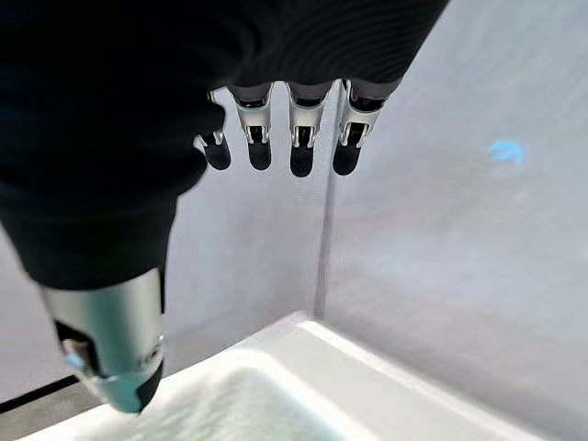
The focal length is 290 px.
pixel (x=425, y=252) z distance from camera: 18 in
measured depth of pixel (x=578, y=123): 13 in
pixel (x=306, y=41) distance to camera: 3 in
spatial distance pixel (x=389, y=170) to pixel (x=223, y=412): 16 in
camera depth of pixel (x=400, y=35): 3 in
pixel (x=223, y=412) camera range: 10 in
distance between pixel (x=410, y=301) and pixel (x=578, y=123): 12 in
